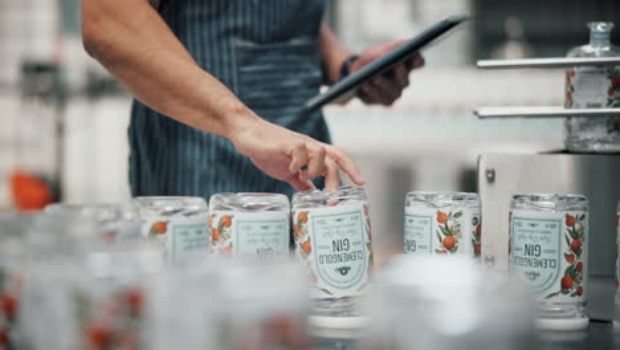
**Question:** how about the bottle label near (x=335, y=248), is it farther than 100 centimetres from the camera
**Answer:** yes

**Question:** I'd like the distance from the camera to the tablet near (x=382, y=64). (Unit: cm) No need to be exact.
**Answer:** Looks like 165 centimetres.

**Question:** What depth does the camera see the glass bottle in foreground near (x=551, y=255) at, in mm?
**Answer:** Looks like 1352 millimetres.

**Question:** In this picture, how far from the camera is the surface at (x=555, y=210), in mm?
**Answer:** Roughly 1354 millimetres.

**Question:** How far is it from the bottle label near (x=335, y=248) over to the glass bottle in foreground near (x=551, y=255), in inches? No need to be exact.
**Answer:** They're about 9 inches apart.

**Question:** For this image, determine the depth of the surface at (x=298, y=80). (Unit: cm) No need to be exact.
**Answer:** 181 centimetres.

